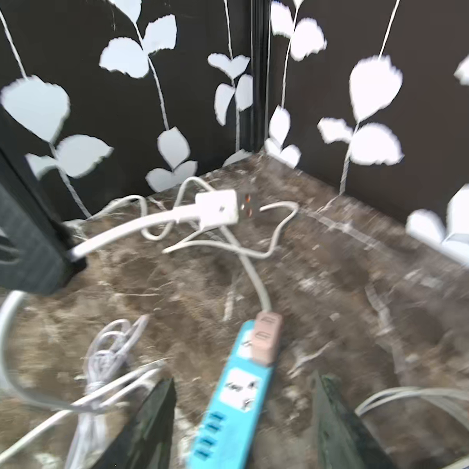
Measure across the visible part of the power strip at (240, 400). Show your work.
Physical size ≈ 5.2 cm
Opposite edges: (215, 392), (261, 408)
Apparent size = √((261 - 215)² + (408 - 392)²) = 49 px
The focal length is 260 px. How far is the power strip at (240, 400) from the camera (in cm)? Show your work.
Depth = focal length × physical size / apparent size = 260 × 5.2 / 49 = 27.6 cm
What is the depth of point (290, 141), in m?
0.701
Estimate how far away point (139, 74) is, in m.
0.531
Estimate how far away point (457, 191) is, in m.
0.447
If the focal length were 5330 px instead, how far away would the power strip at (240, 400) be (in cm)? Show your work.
Depth = focal length × physical size / apparent size = 5330 × 5.2 / 49 = 565.6 cm
